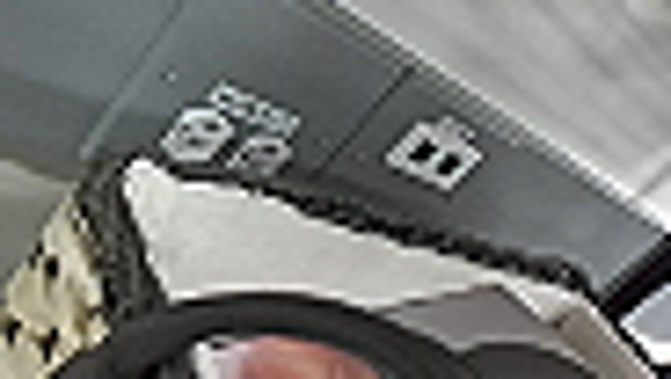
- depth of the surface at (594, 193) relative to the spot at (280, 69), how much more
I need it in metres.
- Around 0.221 m
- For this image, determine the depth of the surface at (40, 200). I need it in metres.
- Around 0.382 m
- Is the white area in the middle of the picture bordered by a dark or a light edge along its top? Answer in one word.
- Dark
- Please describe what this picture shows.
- A blurry, tilted close-up shows a white surface with a dark, rough-looking edge in front of a grey panel with pale markings, with a cream and black speckled item at the left and a dark curved shape with something pinkish at the bottom.
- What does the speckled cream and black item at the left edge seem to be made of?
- It seems to be made of fabric, though the blur makes it hard to be certain.
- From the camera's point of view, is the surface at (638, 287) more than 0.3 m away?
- Yes
